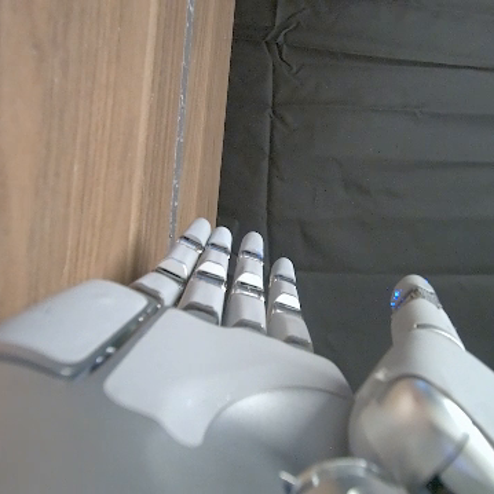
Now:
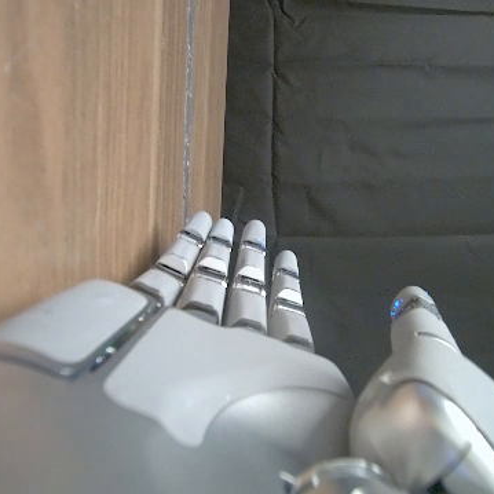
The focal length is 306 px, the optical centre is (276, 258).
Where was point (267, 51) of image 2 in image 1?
[266, 94]
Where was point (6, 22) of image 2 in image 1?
out of view
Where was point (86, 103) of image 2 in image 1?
[60, 164]
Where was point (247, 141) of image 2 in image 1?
[243, 176]
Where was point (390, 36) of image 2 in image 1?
[382, 84]
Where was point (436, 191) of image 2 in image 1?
[428, 231]
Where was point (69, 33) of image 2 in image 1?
[46, 105]
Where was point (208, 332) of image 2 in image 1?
on the gripper
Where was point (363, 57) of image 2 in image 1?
[357, 102]
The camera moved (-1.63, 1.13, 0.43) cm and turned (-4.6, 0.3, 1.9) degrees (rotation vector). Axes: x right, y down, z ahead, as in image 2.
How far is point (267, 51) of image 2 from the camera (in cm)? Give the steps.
In image 1: (266, 94)
Lens distortion: small, but non-square pixels can throw off triangulation
Estimated depth ≈ 54.2 cm
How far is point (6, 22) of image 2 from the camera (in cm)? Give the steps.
In image 1: out of view, so can't triangulate
Estimated depth ≈ 7.4 cm
